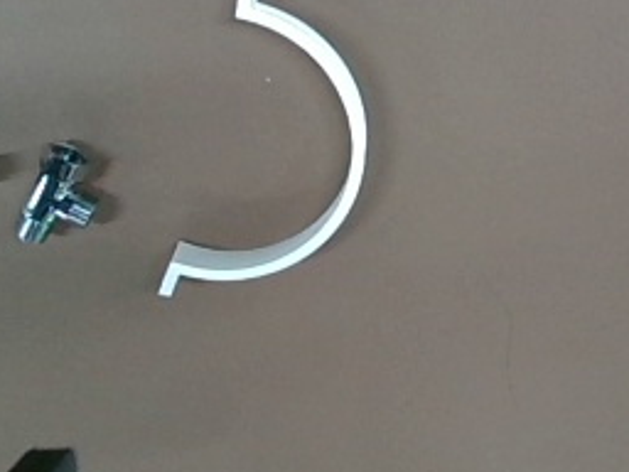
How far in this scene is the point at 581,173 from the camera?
54.4 centimetres

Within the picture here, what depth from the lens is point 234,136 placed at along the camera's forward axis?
0.551 meters

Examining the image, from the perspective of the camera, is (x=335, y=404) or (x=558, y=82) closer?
(x=558, y=82)

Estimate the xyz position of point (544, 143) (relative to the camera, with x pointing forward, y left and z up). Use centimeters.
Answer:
(53.9, -13.3, 5.3)

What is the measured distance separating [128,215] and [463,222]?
0.640 ft

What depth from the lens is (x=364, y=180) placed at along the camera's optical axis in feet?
1.820

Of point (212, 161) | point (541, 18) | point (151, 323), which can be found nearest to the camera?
point (541, 18)

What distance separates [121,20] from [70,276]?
157 mm

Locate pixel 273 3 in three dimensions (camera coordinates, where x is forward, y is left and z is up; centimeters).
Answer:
(52.1, 2.2, 12.9)

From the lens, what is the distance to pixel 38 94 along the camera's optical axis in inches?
21.67

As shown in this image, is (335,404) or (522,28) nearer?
(522,28)

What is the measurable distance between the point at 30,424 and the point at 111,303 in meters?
0.097

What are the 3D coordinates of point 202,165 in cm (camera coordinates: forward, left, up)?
(55.9, 6.3, 4.1)

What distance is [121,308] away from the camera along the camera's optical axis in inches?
23.43

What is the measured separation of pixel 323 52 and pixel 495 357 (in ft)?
0.713

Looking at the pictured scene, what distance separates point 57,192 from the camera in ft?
1.814

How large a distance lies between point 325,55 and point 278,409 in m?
0.227

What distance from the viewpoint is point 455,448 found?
615 mm

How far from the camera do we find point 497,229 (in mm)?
561

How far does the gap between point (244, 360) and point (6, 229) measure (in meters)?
0.160

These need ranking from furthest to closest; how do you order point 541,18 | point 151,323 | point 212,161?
point 151,323 → point 212,161 → point 541,18

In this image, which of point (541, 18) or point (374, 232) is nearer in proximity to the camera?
point (541, 18)

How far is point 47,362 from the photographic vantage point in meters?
0.612
